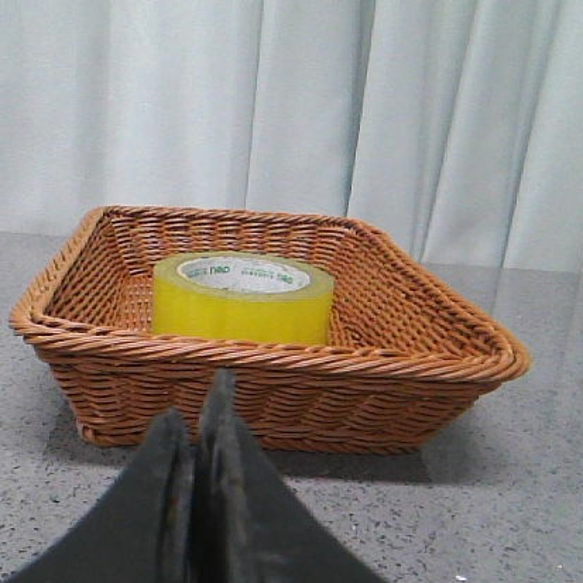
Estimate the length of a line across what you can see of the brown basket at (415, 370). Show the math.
True span ≈ 24.0 cm
Opposite edges: (10, 322), (514, 337)
Apparent span = √((514 - 10)² + (337 - 322)²) = 504 px
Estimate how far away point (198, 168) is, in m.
0.766
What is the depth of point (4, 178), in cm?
76.7
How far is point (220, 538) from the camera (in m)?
0.085
